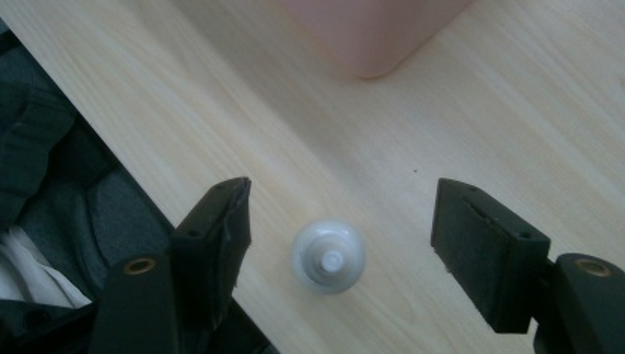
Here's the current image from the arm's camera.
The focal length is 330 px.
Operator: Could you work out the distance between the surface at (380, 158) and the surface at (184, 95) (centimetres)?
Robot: Just about 12.2 cm.
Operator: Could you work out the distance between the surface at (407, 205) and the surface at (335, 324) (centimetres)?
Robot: Just about 7.6 cm.
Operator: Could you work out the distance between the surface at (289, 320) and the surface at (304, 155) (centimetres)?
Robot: Just about 9.1 cm.
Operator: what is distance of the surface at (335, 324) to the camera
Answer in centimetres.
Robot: Approximately 17.6 cm.
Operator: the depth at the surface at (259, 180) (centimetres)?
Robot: 18.8 cm.
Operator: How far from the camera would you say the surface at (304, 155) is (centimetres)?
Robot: Estimated at 19.0 cm.
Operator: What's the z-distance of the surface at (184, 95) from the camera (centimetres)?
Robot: Estimated at 19.6 cm.
